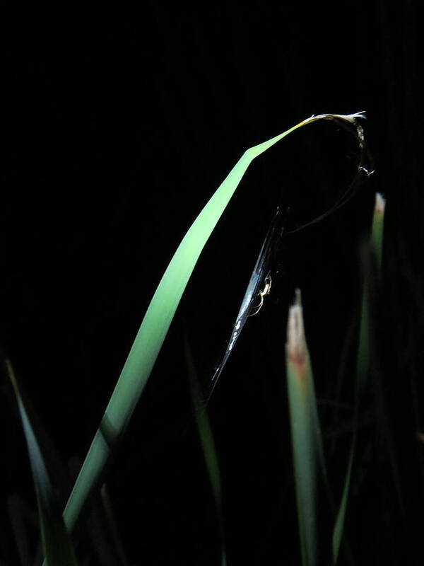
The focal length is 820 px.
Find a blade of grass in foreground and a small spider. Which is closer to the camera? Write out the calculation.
Blade of grass in foreground: at (162, 322), depth: about 32.1 cm
Small spider: at (263, 294), depth: about 40.7 cm
Compare the depths: 32.1 < 40.7
Answer: blade of grass in foreground
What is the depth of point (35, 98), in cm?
50.4
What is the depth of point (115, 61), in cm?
51.1
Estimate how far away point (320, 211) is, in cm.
53.1
